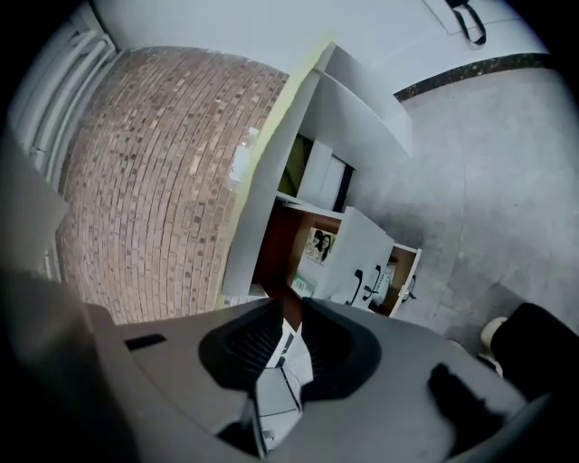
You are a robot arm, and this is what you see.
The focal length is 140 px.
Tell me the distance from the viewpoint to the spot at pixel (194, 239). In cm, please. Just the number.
76.6
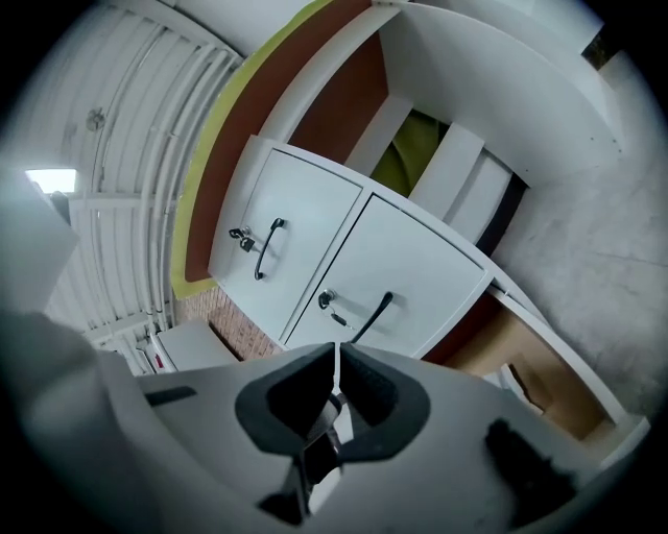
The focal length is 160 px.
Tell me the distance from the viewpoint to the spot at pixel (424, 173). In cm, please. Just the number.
49.0
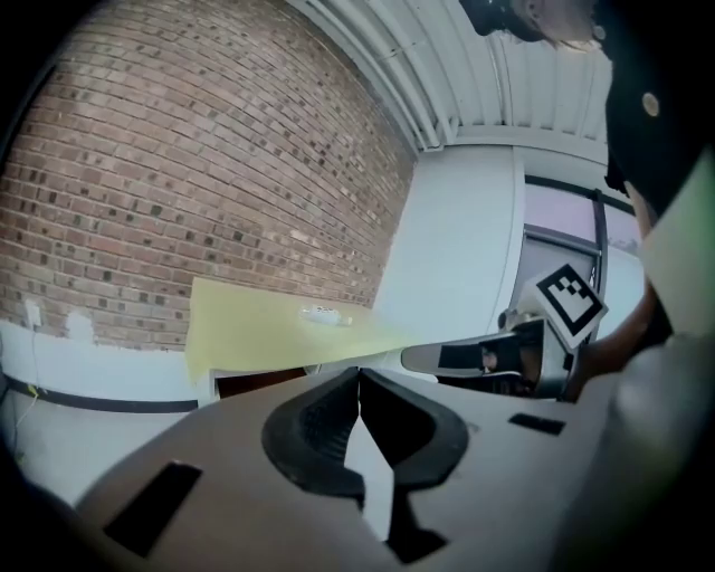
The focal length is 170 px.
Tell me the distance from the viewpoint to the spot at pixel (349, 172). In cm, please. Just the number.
105.9
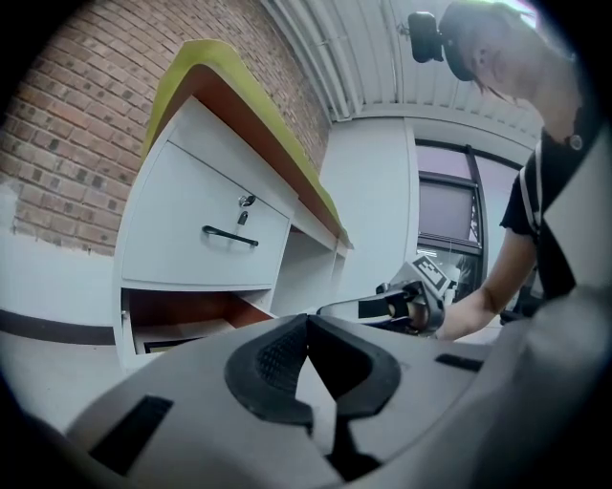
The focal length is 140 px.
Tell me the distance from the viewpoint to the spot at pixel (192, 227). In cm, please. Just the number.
17.6
